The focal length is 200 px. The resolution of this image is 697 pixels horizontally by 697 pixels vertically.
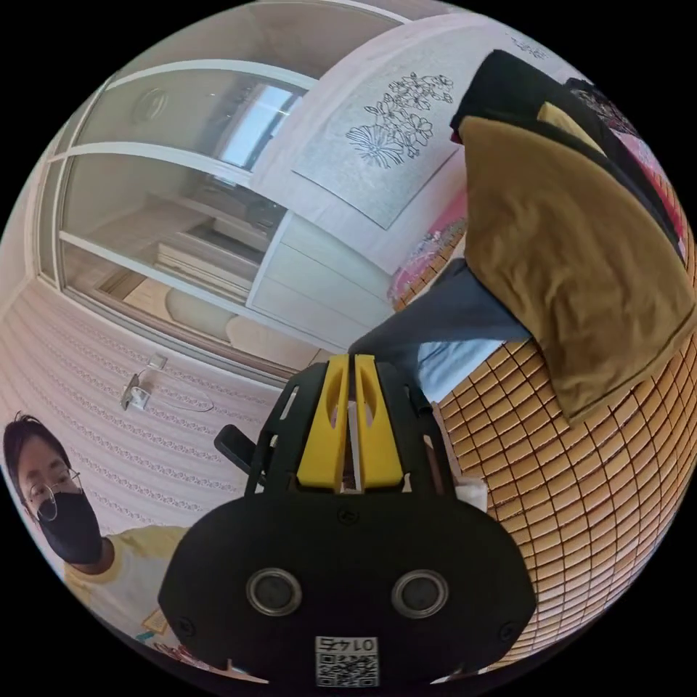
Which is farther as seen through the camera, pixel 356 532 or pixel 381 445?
pixel 381 445

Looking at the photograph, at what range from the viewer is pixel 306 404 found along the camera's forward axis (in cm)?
8.2

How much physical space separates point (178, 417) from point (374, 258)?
0.954m

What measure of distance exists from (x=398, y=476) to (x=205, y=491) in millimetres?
843

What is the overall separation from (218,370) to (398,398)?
3.389ft

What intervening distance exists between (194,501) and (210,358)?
64.1 cm

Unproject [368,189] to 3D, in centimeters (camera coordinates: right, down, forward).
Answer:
(4.8, -41.6, 40.7)

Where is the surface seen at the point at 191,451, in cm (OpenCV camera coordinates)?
(-60.3, 36.2, 58.5)

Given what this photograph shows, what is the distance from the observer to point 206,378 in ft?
2.668

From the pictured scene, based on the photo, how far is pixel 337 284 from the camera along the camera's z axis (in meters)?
0.717

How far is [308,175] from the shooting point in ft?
1.253

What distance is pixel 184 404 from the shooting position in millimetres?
674

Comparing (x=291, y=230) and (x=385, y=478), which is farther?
(x=291, y=230)

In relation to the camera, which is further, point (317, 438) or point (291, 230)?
point (291, 230)

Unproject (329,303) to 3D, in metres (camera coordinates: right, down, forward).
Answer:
(-0.079, -0.205, 0.778)

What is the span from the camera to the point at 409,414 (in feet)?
0.254

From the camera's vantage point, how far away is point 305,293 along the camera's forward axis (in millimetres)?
739

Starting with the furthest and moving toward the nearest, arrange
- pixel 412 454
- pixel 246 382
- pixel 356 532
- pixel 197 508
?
pixel 246 382, pixel 197 508, pixel 412 454, pixel 356 532

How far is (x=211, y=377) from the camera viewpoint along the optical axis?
834 millimetres

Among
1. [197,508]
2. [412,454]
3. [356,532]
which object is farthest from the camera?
[197,508]

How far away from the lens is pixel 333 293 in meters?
0.746

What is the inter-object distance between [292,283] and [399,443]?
0.742 metres

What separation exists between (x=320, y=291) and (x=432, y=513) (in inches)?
29.99
